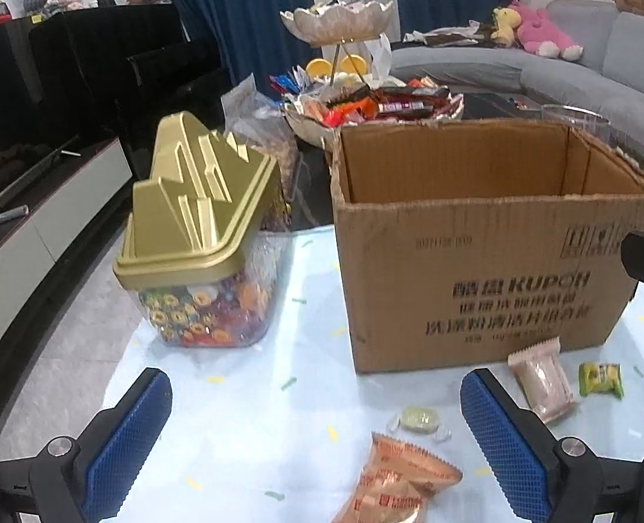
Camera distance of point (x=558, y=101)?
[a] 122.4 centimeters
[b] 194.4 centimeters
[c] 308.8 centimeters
a
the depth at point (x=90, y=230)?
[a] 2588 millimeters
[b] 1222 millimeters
b
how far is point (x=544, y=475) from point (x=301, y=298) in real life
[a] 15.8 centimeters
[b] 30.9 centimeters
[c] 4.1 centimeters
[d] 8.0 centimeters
b
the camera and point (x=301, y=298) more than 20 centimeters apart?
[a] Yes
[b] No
a
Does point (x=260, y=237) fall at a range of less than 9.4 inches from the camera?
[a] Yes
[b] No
b
